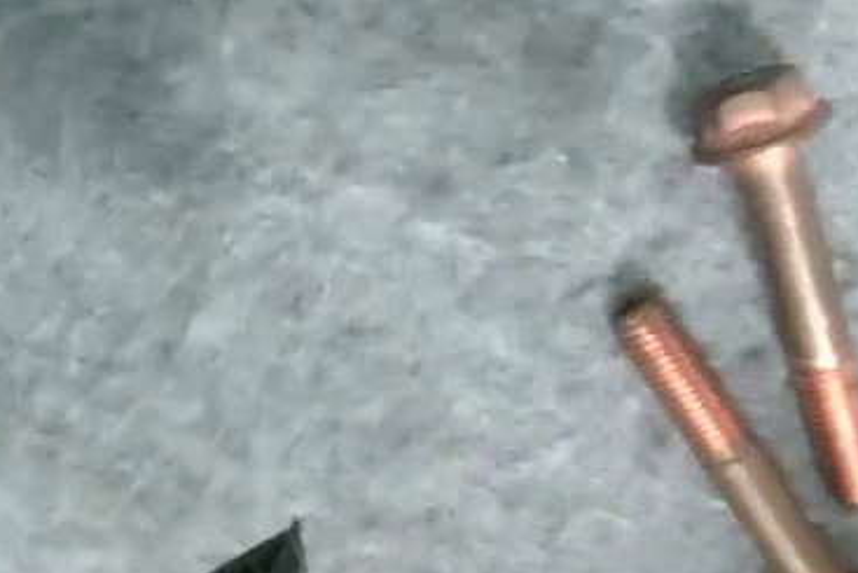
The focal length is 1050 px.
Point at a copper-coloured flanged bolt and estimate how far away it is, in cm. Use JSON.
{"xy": [763, 111], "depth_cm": 15.5}
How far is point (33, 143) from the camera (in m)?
0.16
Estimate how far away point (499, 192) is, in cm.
16.7
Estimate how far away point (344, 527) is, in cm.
17.7
